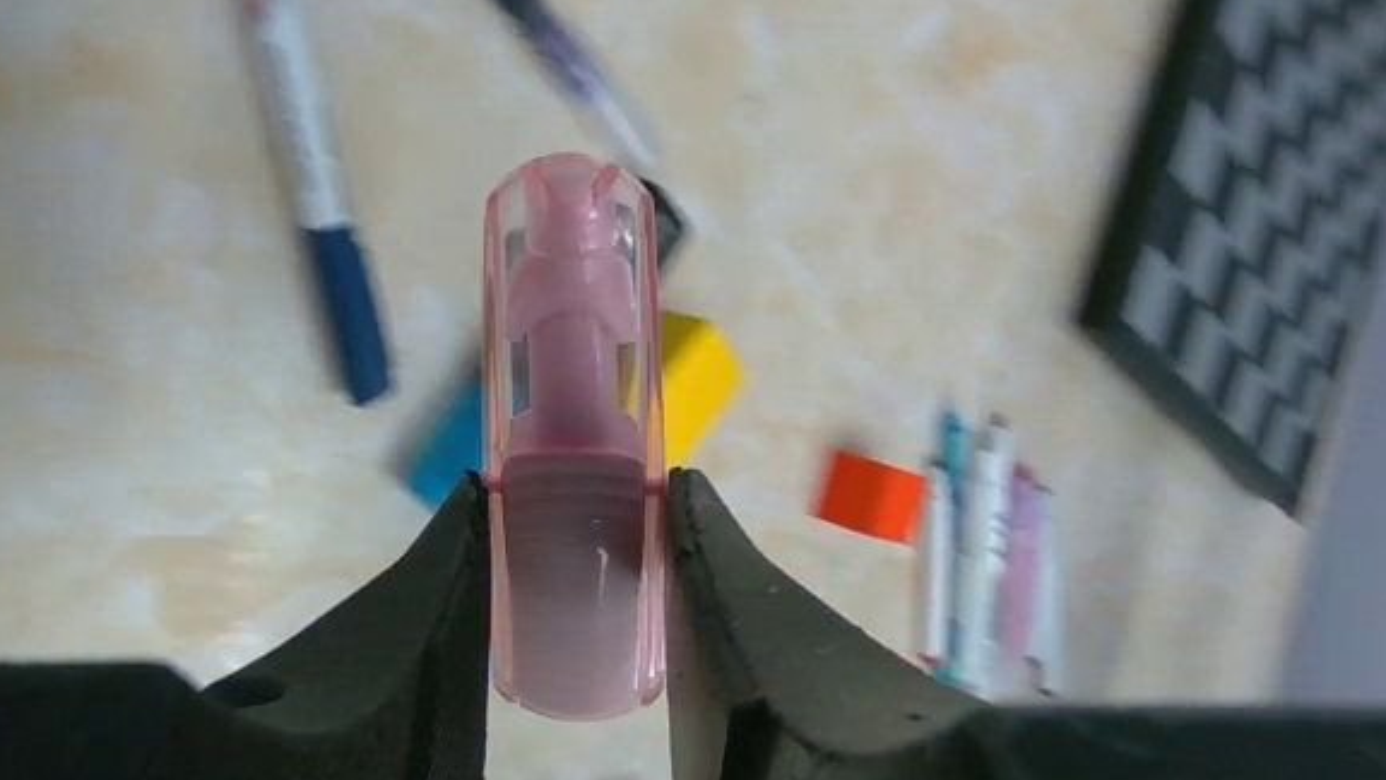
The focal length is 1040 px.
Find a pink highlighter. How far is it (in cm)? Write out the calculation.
Position in the image: (578, 362)
Opposite edges: (569, 152), (581, 720)
Apparent size = √((581 - 569)² + (720 - 152)²) = 568 px
Actual size ≈ 7.7 cm
Depth = focal length · actual size / apparent size = 1040 · 7.7 / 568 = 14.1 cm
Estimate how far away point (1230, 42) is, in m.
0.474
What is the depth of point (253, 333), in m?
0.230
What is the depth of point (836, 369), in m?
0.362
